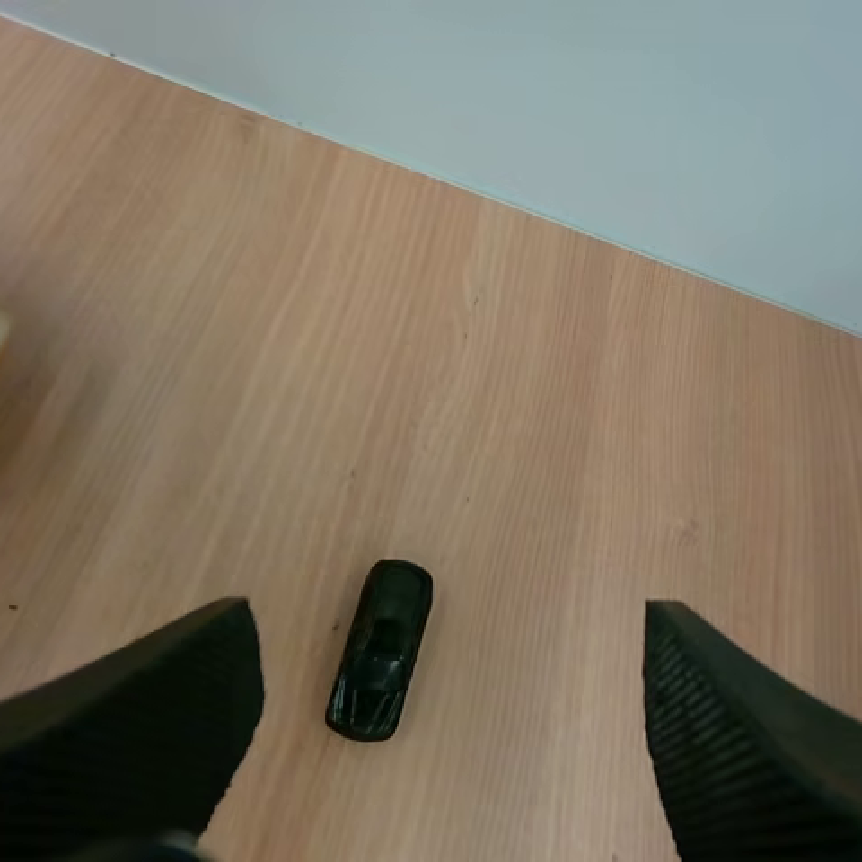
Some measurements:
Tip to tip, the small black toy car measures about 67mm.
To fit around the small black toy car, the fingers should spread 27mm.
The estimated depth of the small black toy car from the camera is 261mm.
